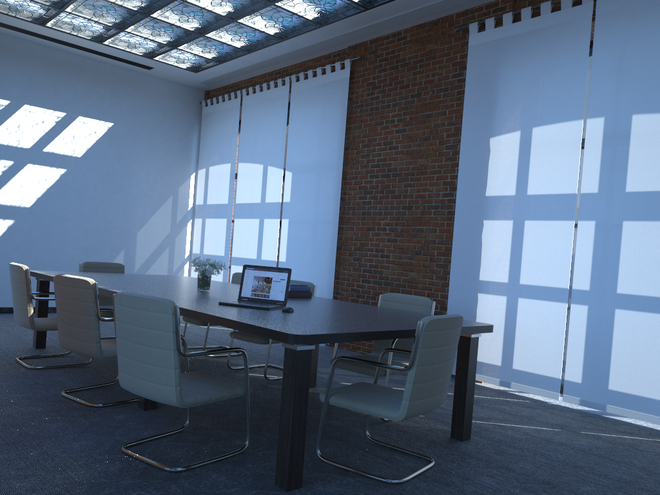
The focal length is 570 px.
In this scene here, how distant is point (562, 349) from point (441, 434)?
1.85m

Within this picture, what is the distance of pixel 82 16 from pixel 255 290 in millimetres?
5322

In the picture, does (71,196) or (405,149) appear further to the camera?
(71,196)

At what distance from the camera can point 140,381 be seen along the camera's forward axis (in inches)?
121

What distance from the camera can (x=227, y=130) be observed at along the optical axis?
31.4 feet

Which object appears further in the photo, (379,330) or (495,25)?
(495,25)

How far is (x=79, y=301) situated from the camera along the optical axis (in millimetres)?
4023

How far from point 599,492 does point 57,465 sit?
2.94 meters

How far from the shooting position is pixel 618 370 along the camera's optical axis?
488 cm

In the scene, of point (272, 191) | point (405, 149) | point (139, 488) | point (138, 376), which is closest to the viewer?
point (139, 488)

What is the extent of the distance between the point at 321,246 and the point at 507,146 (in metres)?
2.89

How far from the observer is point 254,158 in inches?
353

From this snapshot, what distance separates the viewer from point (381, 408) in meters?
3.12

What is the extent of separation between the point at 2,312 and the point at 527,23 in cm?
788

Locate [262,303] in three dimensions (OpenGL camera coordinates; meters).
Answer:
(-0.48, -0.23, -4.05)

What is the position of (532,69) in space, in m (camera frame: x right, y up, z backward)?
(1.98, 1.96, -5.57)

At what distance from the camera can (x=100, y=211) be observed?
9.22 meters

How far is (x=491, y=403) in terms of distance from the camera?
5.07 meters

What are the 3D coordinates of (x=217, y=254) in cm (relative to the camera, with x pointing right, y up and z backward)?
(-190, 27, -965)

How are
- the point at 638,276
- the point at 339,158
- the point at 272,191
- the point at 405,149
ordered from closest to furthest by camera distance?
the point at 638,276, the point at 405,149, the point at 339,158, the point at 272,191

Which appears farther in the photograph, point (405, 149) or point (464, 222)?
point (405, 149)

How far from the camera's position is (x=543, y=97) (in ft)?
18.0

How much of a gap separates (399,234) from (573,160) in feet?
7.24
